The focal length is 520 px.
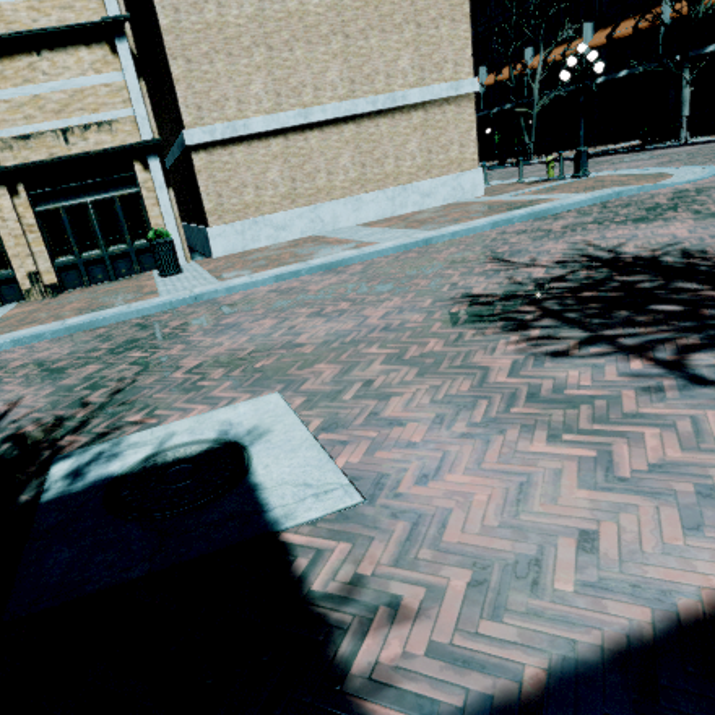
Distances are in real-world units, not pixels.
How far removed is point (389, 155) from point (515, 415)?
1475 cm

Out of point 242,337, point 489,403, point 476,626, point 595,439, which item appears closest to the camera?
point 476,626

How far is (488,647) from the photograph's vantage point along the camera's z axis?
6.72 ft

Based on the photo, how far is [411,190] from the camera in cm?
1745

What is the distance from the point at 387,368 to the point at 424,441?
1495mm

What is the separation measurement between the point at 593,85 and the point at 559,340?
117ft

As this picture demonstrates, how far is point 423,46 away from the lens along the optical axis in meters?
16.5

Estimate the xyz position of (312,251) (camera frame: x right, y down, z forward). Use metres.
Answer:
(-1.16, -2.60, 12.93)

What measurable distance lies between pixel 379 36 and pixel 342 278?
10143 millimetres

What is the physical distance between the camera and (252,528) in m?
2.91

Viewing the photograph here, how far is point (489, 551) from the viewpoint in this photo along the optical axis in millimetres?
2552

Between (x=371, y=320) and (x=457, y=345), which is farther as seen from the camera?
(x=371, y=320)

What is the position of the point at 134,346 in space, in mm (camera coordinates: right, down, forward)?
(-3331, -156, 7395)

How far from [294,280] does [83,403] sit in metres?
5.58

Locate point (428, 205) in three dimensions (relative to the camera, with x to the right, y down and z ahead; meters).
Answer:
(2.21, -4.94, 17.81)

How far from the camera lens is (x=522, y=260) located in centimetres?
851

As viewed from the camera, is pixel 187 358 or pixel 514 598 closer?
pixel 514 598

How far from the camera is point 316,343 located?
6141 millimetres

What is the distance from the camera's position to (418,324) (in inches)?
245

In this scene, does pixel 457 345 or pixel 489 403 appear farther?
pixel 457 345

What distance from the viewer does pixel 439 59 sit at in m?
16.8

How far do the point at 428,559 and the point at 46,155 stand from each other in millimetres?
15011

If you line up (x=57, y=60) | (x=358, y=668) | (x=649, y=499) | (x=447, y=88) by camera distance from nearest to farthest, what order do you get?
(x=358, y=668)
(x=649, y=499)
(x=57, y=60)
(x=447, y=88)
